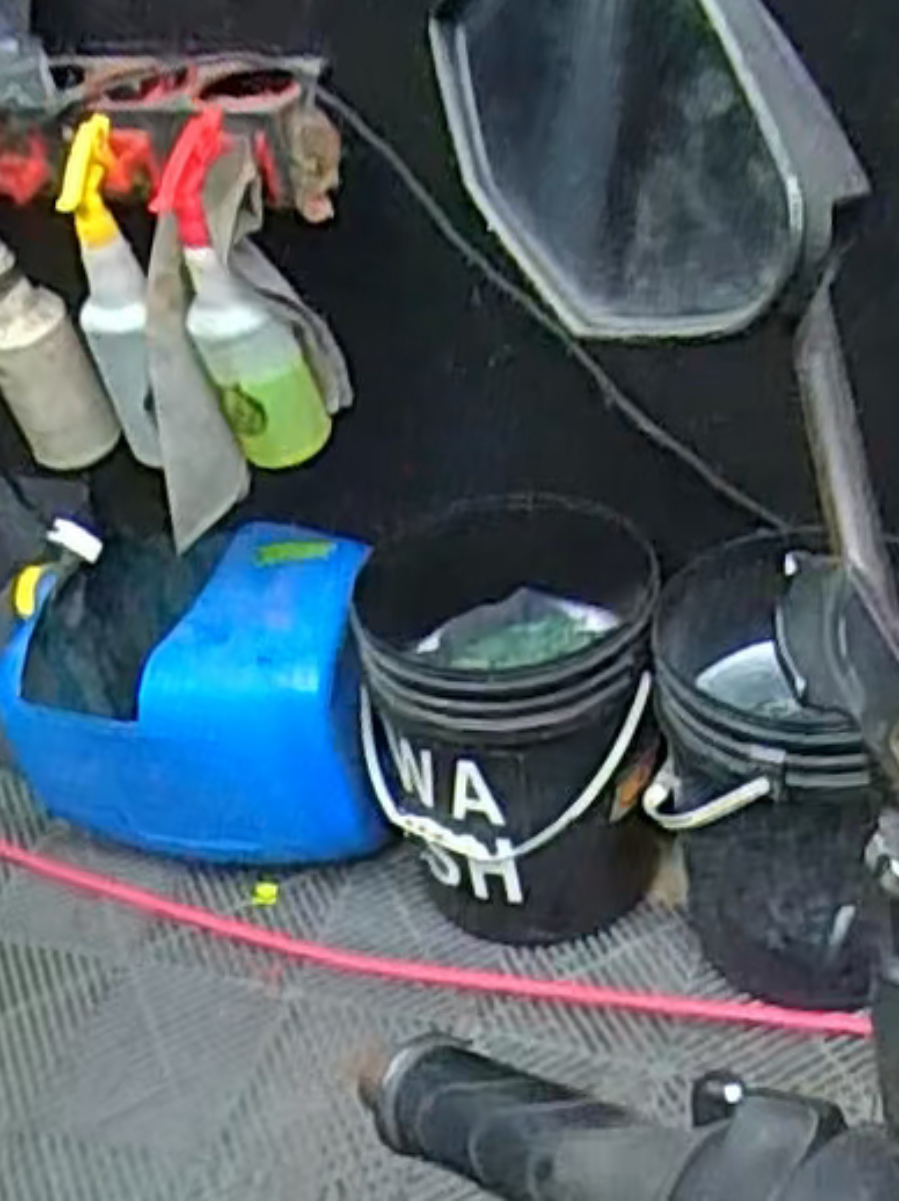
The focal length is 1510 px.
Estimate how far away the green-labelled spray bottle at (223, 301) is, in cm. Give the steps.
Endpoints: (177, 144), (301, 466)
True size ≈ 30.5 cm
Size in the image = √((301 - 177)² + (466 - 144)²) = 345 px
Distance = focal length × true size / size in the image = 1510 × 30.5 / 345 = 133.5 cm
